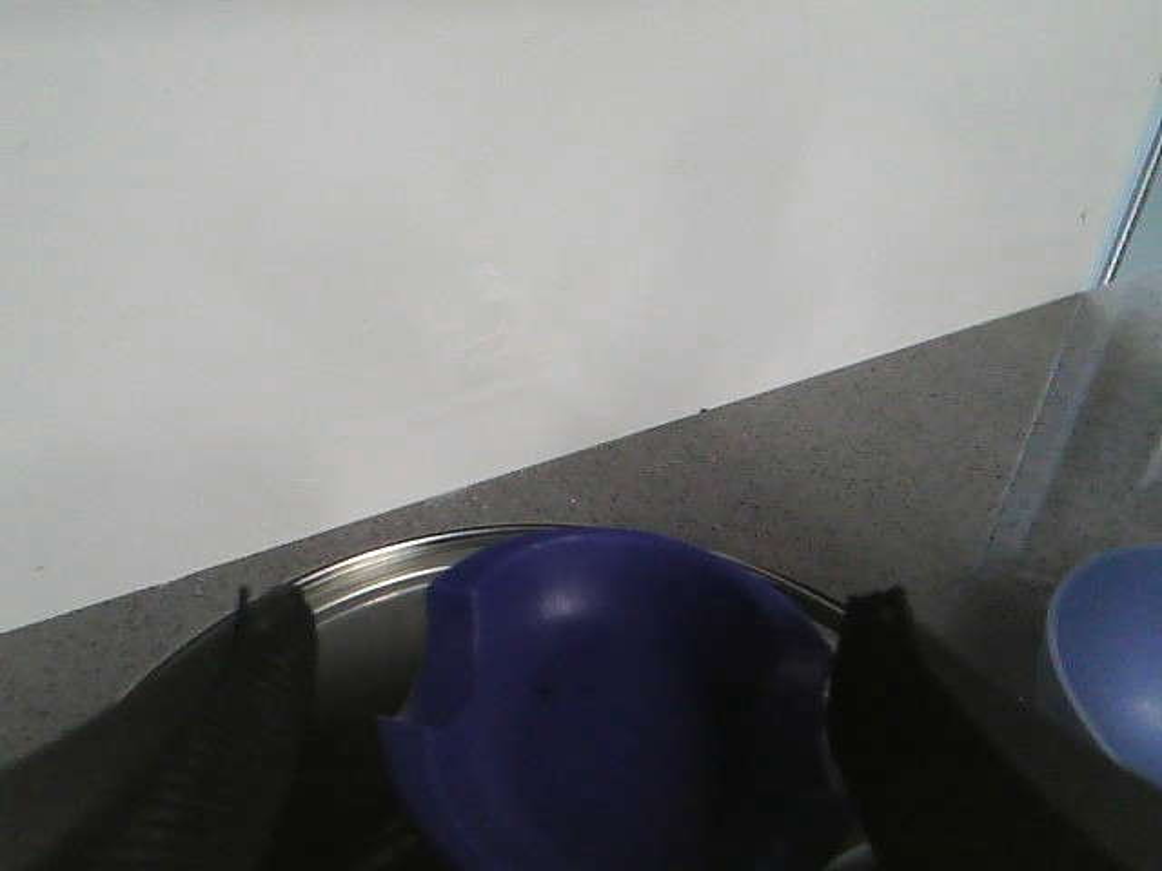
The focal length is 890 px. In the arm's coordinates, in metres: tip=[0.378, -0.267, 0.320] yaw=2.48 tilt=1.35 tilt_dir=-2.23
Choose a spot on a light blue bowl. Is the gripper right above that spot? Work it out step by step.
Light blue bowl: at (1099, 681)
Spot straight below the gripper: (577, 688)
Offset right in the picture ≈ 0.190 m
Offset up in the picture ≈ 0.133 m
Picture right, in the arm's axes = (cos(yaw), sin(yaw)) = (cos(2.48), sin(2.48)) = (-0.789, 0.614)
Picture up, in the arm's axes = (-sin(yaw), cos(yaw)) = (-0.614, -0.789)
Move = offset right × picture right + offset up × picture up = 0.190 × (-0.789, 0.614) + 0.133 × (-0.614, -0.789) = (-0.232, 0.012) m
Target = tip + move = (0.378, -0.267) + (-0.232, 0.012) = (0.146, -0.255) m
Length of the move = √((-0.232)² + 0.012²) = 0.232 m
Lined up (within 0.02 m)? 0.232 ≥ 0.02, so no
